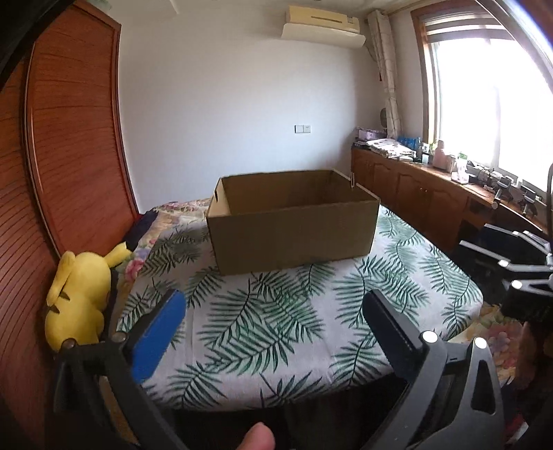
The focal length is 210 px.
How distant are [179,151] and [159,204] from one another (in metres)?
0.65

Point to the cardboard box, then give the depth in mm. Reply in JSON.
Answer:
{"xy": [294, 221], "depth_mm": 340}

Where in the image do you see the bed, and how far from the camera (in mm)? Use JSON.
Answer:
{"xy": [276, 328], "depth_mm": 276}

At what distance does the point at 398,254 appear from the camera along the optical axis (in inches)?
15.84

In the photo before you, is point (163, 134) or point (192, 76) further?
point (163, 134)

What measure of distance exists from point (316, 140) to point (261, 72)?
94.4 cm

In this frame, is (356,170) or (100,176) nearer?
(100,176)

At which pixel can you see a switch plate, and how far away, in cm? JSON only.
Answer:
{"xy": [305, 128], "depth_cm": 204.1}

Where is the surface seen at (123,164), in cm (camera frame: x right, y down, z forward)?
(-91.4, -39.4, 99.9)

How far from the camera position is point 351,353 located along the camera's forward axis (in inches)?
8.99

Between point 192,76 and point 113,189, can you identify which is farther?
point 192,76

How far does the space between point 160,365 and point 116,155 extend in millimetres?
1203

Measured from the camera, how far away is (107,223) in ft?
2.73

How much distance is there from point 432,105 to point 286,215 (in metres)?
2.06

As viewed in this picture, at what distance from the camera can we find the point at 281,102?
186.9cm

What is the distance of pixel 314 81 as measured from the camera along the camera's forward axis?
1797 millimetres

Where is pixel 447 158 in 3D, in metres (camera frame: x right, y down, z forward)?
(1.370, -0.565, 1.200)

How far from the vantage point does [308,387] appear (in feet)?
0.63

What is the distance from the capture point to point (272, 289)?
346 millimetres

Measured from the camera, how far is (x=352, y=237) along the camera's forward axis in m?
0.38
